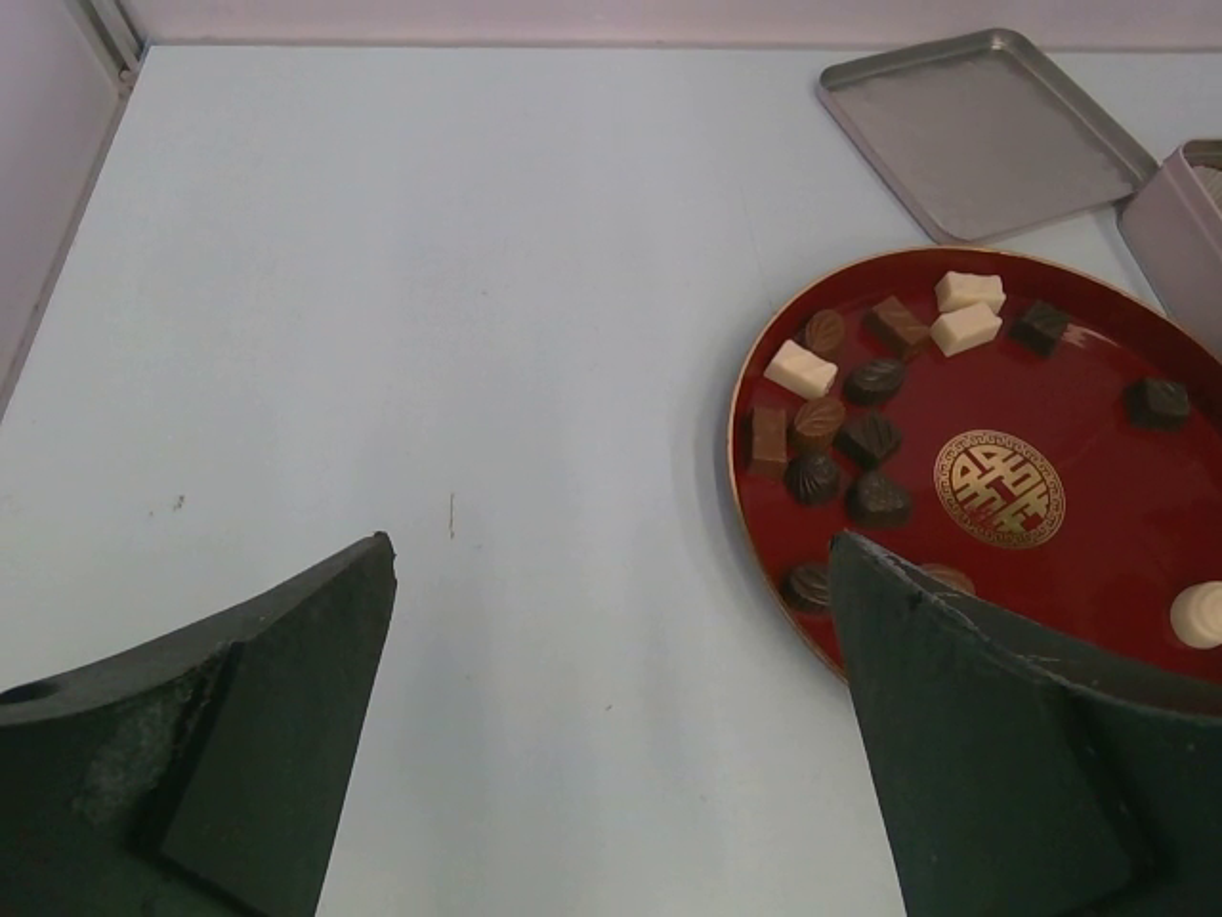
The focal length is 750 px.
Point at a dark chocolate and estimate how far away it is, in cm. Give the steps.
Pixel: (1156, 402)
Opposite edges: (1158, 379), (1158, 428)
Size in pixels = 428 - 379 = 49 px
Real size ≈ 2.8 cm
Depth = focal length · real size / size in pixels = 750 · 2.8 / 49 = 42.9 cm
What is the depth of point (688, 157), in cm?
51.6
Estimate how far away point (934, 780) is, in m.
0.101
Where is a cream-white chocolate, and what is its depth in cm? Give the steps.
Pixel: (795, 367)
Opposite edges: (774, 357), (830, 387)
Size in pixels = √((830 - 774)² + (387 - 357)²) = 64 px
Real size ≈ 3.5 cm
Depth = focal length · real size / size in pixels = 750 · 3.5 / 64 = 41.0 cm
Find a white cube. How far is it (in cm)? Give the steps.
Pixel: (961, 291)
Opposite edges: (936, 292), (1003, 292)
Size in pixels = 1003 - 936 = 67 px
Real size ≈ 3.8 cm
Depth = focal length · real size / size in pixels = 750 · 3.8 / 67 = 42.5 cm
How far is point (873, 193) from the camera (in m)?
0.508
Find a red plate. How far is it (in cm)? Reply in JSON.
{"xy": [1131, 530], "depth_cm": 39.0}
